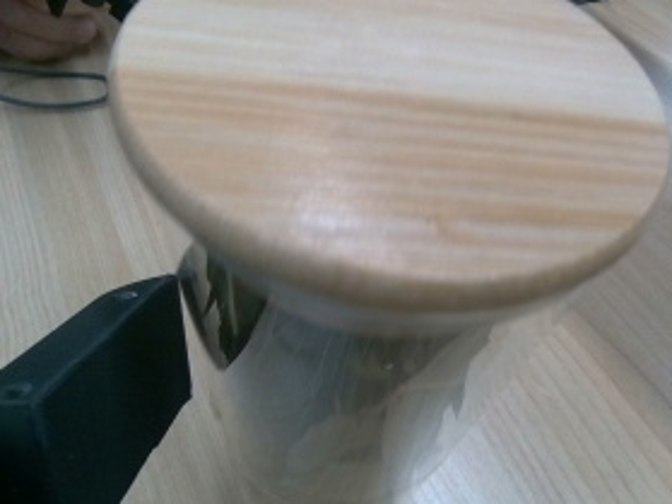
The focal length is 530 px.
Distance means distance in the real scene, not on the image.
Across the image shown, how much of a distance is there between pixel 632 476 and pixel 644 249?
0.115 m

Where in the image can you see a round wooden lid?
[396, 129]

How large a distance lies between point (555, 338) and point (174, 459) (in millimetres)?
152

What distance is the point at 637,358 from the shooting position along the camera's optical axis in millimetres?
209

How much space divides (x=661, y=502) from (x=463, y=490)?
0.072m

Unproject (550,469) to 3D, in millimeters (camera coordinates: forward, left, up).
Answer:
(177, -76, -77)

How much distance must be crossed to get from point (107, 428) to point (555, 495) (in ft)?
0.521

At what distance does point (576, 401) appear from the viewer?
0.639 feet

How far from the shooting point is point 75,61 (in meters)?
0.315

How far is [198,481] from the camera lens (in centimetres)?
17.1

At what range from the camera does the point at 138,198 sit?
9.51 inches

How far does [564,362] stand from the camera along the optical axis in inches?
8.07

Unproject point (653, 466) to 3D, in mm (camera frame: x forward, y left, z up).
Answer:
(180, -117, -79)

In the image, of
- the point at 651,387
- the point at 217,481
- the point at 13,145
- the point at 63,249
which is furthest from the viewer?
the point at 13,145

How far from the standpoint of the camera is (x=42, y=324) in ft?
0.662

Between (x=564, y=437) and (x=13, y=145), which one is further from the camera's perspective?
(x=13, y=145)

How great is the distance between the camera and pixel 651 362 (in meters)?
0.208

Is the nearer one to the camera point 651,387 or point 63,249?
point 651,387
